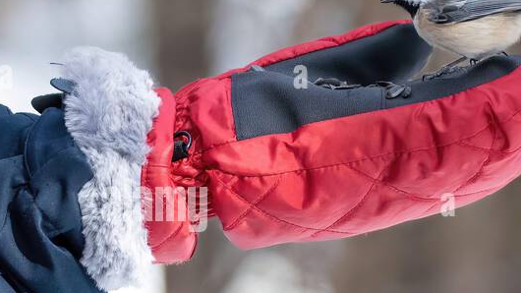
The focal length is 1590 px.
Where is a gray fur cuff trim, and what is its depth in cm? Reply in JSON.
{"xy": [112, 161], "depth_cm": 83.4}
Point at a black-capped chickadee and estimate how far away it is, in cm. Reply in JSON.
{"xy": [473, 11], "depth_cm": 88.1}
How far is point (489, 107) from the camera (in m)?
0.828
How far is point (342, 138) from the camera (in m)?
0.850
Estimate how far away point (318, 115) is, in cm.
86.0
